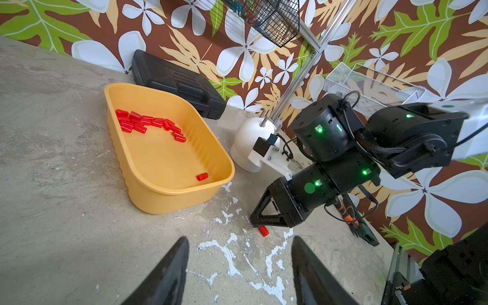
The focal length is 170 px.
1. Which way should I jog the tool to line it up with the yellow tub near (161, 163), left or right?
left
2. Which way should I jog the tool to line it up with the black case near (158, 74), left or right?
left
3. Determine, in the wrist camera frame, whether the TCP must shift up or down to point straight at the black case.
up
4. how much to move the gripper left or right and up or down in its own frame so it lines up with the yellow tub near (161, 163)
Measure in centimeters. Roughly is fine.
left: 14; down: 7
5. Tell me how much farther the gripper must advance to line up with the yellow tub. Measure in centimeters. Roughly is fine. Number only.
20
